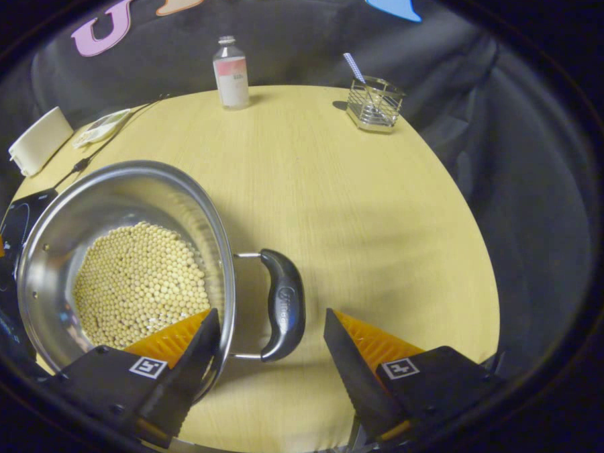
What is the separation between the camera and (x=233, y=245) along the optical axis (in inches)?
8.08

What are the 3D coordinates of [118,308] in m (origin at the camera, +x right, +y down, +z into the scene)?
(-0.185, 0.098, 0.145)

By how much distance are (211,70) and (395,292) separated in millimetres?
681

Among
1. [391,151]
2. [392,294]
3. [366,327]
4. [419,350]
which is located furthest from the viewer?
[391,151]

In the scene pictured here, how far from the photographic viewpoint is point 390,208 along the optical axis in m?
0.25

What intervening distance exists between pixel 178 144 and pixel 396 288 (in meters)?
0.40

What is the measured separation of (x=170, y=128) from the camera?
333 mm

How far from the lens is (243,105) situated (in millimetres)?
377

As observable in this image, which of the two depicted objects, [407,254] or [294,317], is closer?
[294,317]

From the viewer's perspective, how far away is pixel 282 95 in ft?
1.44

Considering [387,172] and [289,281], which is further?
[387,172]

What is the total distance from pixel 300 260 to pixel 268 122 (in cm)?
29.9

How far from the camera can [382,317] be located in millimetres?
177

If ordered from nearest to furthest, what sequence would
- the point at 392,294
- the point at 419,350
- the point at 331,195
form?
the point at 419,350 → the point at 392,294 → the point at 331,195

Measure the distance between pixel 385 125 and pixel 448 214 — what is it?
0.22 meters

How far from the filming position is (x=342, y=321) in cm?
12.3

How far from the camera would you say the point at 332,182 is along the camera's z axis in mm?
269

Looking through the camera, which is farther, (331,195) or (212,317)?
(331,195)

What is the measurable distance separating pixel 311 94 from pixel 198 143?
13.65 inches

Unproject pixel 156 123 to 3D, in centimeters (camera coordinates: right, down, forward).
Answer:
(-32.2, -27.1, 35.0)

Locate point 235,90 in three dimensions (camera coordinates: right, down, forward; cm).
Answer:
(-12.5, -32.0, 34.4)

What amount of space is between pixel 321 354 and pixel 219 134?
1.250ft

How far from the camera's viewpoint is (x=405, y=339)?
0.541 ft
